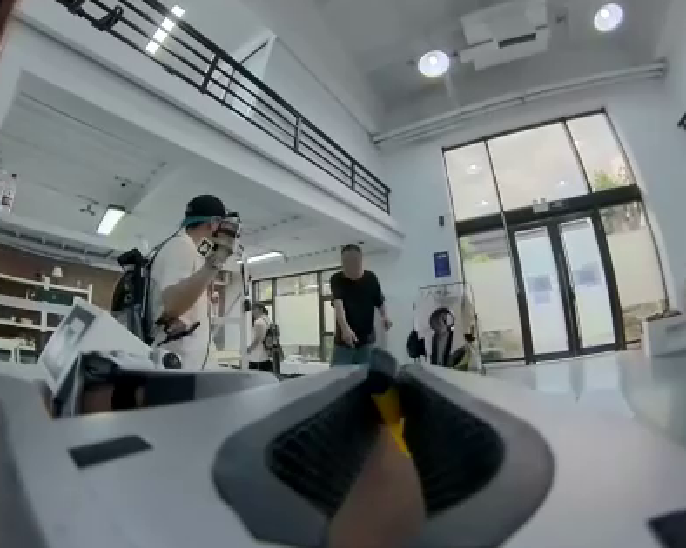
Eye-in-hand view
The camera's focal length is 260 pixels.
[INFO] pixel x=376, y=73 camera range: 4.14 meters
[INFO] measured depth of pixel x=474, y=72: 3.69 meters
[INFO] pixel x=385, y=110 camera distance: 4.99 meters
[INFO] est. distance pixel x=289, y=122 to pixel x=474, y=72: 3.76 meters
